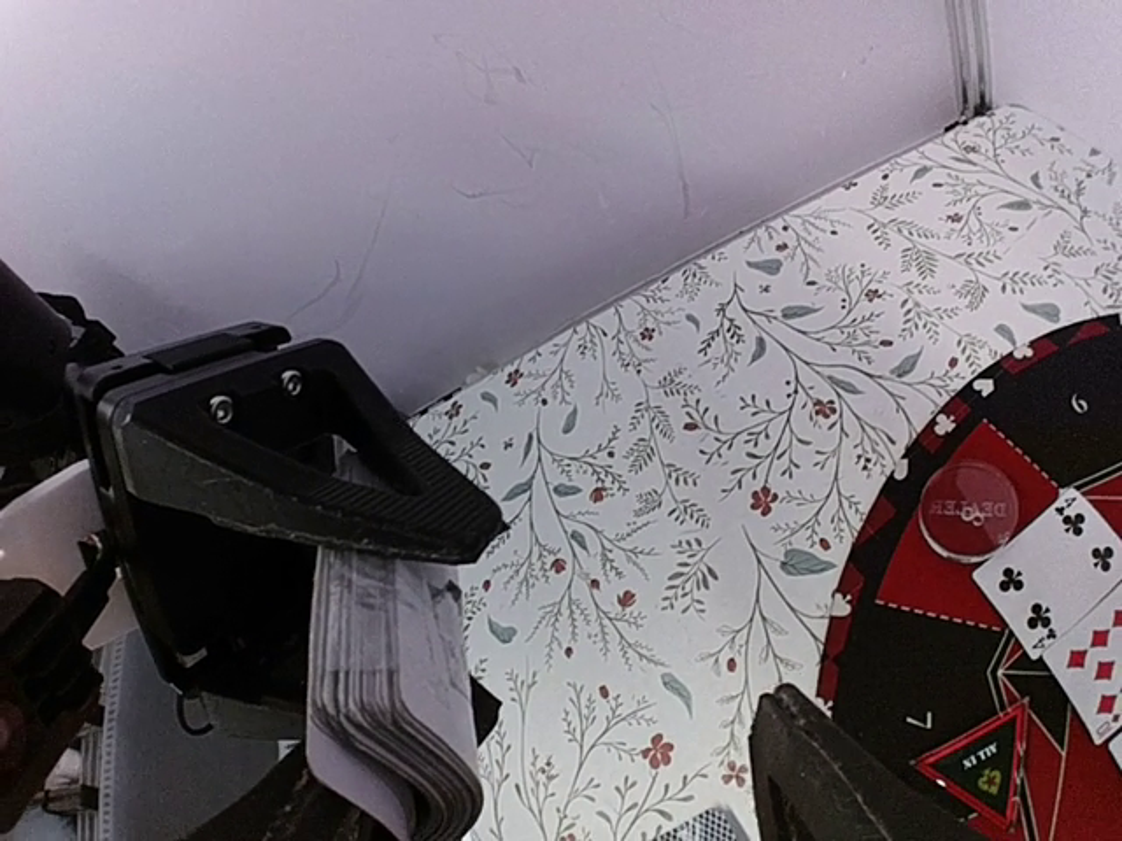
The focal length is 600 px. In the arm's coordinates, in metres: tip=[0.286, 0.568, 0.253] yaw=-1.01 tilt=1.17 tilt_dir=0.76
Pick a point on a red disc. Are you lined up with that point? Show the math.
Red disc: at (968, 503)
Spot straight below the gripper: (765, 776)
Gap right in the picture ≈ 0.142 m
Gap up in the picture ≈ 0.119 m
Picture right, in the arm's axes = (cos(yaw), sin(yaw)) = (cos(-1.01), sin(-1.01)) = (0.532, -0.847)
Picture up, in the arm's axes = (-sin(yaw), cos(yaw)) = (0.847, 0.532)
Move = gap right * picture right + gap up * picture up = 0.142 * (0.532, -0.847) + 0.119 * (0.847, 0.532) = (0.176, -0.057) m
Goal = tip + move = (0.286, 0.568) + (0.176, -0.057) = (0.462, 0.511) m
Distance to move = sqrt(0.176^2 + (-0.057)^2) = 0.185 m
Lined up (within 0.02 m)? 0.185 >= 0.02, so no
